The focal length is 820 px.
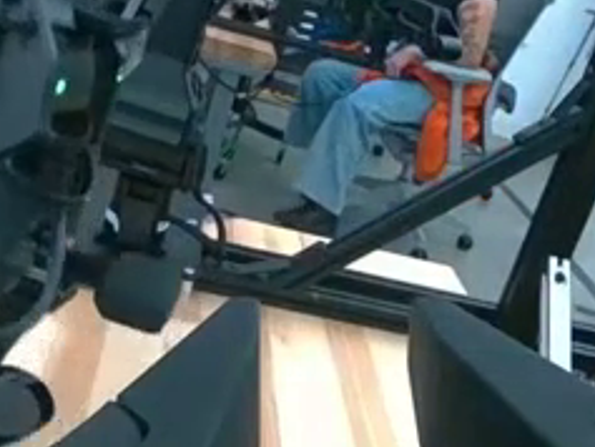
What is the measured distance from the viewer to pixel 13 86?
33.0cm

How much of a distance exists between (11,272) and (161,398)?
30.3cm

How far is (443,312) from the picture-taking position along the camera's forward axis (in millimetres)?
99

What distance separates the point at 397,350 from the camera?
72.5 centimetres

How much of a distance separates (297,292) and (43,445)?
298 millimetres

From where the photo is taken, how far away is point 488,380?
8.0 cm

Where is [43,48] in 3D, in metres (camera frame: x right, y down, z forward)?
(-0.105, -0.072, 0.329)

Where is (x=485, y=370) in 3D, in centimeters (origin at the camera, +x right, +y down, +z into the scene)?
(1.9, 1.5, 8.2)

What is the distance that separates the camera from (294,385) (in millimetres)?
626

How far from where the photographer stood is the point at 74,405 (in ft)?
1.738

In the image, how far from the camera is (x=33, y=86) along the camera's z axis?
0.327m

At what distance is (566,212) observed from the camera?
71.3 cm

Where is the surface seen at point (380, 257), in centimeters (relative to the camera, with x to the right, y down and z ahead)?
(8.6, 3.6, 86.9)

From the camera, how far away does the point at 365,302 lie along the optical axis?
751mm
